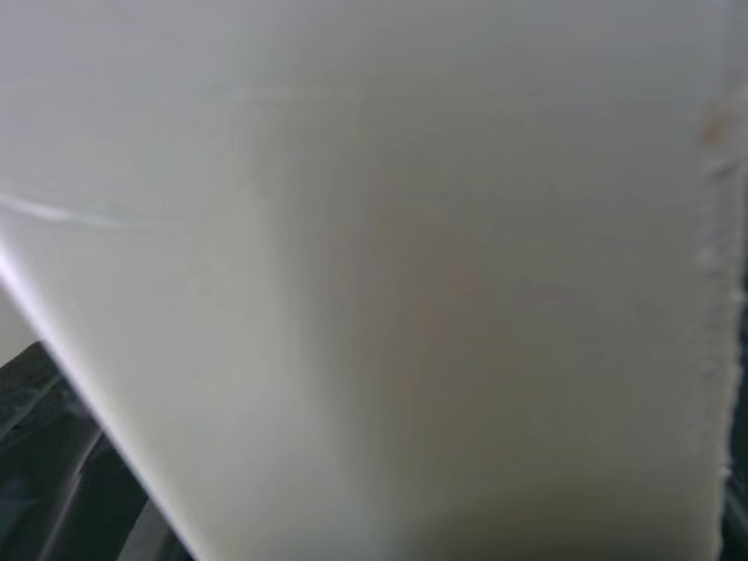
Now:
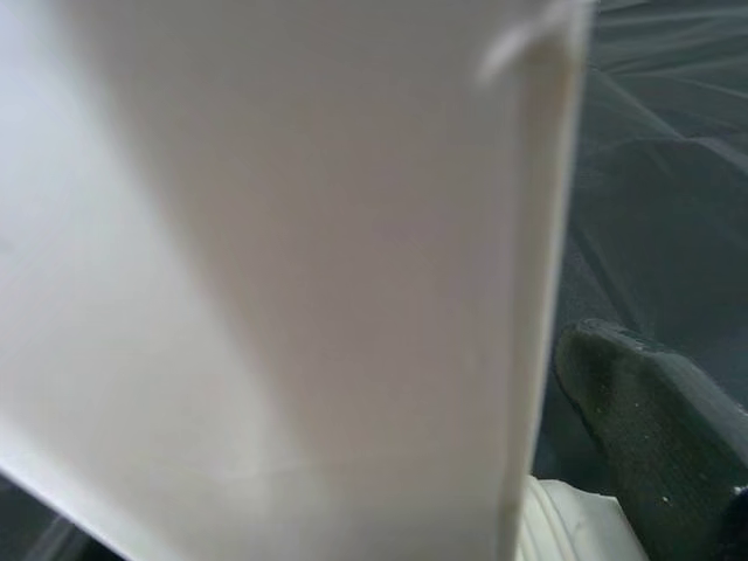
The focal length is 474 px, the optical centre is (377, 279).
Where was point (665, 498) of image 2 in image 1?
out of view
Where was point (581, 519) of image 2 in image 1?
out of view
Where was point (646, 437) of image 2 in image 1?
out of view
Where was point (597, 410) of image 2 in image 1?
out of view
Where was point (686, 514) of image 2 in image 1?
out of view
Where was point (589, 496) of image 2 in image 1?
out of view
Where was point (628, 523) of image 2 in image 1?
out of view
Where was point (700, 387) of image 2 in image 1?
out of view
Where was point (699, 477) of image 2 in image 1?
out of view
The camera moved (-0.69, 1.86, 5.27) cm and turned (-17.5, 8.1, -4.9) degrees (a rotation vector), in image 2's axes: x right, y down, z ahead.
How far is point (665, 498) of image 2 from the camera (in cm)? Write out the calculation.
In image 1: out of view, so can't triangulate
Estimated depth ~ 6.4 cm
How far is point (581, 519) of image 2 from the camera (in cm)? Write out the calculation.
In image 1: out of view, so can't triangulate
Estimated depth ~ 6.3 cm
